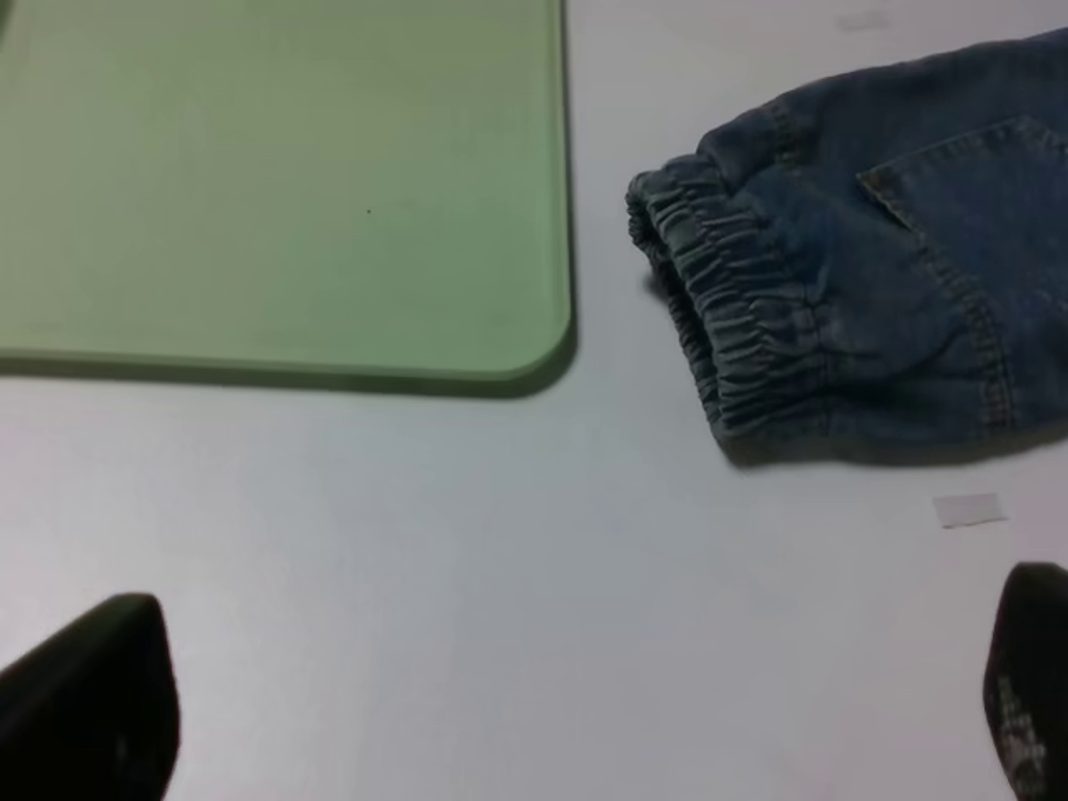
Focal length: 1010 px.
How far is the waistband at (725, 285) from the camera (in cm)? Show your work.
Real size ≈ 11.5 cm
Endpoints: (697, 155), (758, 435)
Size in pixels = √((758 − 697)² + (435 − 155)²) = 287 px
Depth = focal length × real size / size in pixels = 1010 × 11.5 / 287 = 40.5 cm
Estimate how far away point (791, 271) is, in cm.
38.0
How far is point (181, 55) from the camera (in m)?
0.468
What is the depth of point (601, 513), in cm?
37.9
